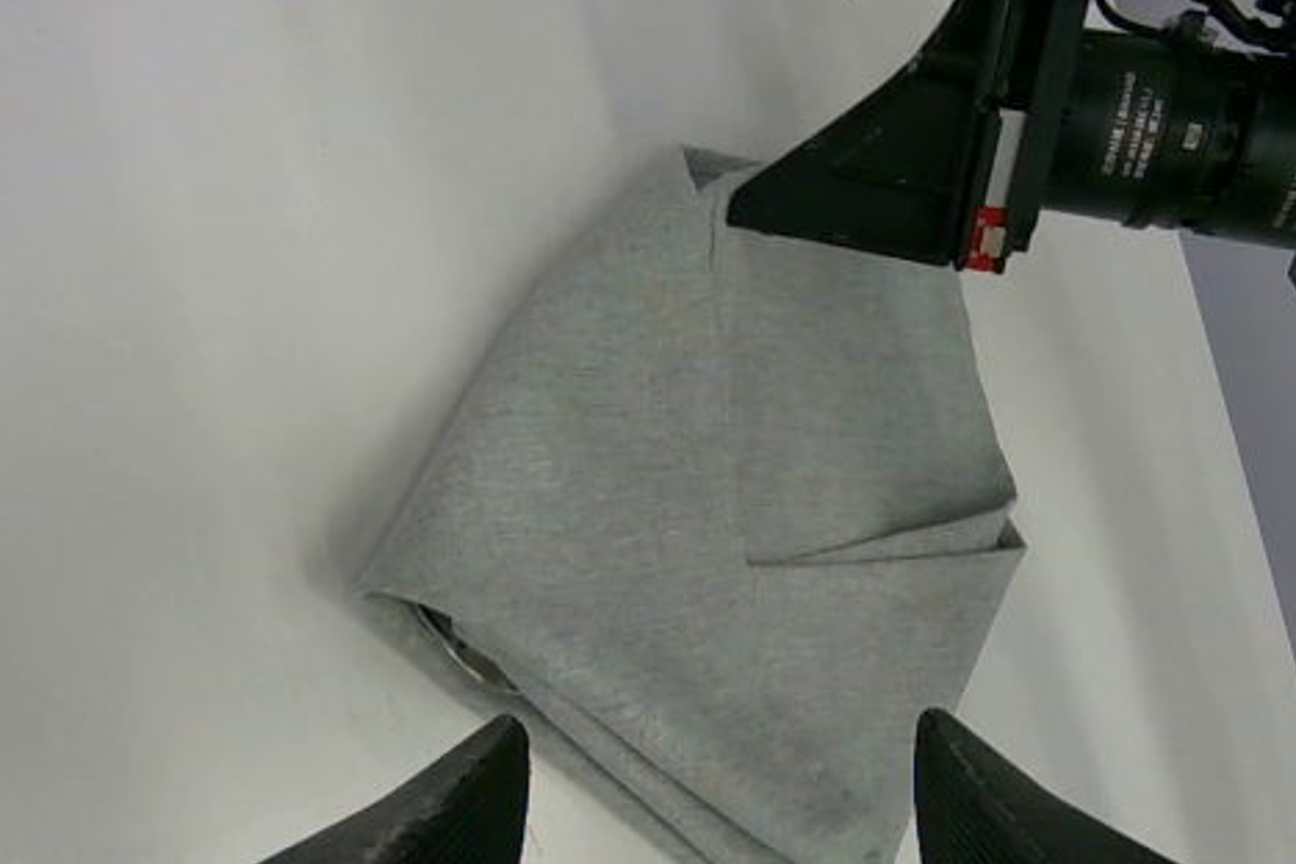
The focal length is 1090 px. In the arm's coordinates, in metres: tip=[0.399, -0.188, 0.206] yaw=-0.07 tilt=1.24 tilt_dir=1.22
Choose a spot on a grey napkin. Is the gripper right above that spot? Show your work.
Grey napkin: pixel (710, 505)
Going straight down, the gripper lands at: (276, 798)
Error right in the picture ≈ 0.146 m
Error up in the picture ≈ 0.113 m
Picture right, in the arm's axes = (cos(yaw), sin(yaw)) = (cos(-0.07), sin(-0.07)) = (0.998, -0.070)
Picture up, in the arm's axes = (-sin(yaw), cos(yaw)) = (0.070, 0.998)
Move = error right × picture right + error up × picture up = 0.146 × (0.998, -0.070) + 0.113 × (0.070, 0.998) = (0.154, 0.103) m
New position = tip + move = (0.399, -0.188) + (0.154, 0.103) = (0.553, -0.085) m
Length of the move = √(0.154² + 0.103²) = 0.185 m
Lined up (within 0.02 m)? 0.185 ≥ 0.02, so no
